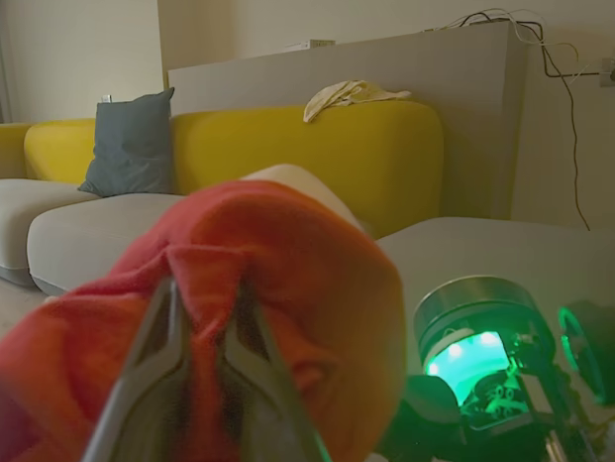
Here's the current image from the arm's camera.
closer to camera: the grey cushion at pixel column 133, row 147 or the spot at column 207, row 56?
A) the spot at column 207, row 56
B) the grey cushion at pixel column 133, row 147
B)
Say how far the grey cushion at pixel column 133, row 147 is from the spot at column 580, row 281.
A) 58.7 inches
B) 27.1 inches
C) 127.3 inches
A)
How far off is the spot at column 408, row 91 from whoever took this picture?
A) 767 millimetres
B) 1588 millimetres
B)
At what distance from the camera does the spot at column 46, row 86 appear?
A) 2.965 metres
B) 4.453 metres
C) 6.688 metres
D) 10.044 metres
A)
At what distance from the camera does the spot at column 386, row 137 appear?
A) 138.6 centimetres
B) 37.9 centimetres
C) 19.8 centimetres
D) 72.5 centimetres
A)
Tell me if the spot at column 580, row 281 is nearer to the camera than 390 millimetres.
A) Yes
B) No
B)
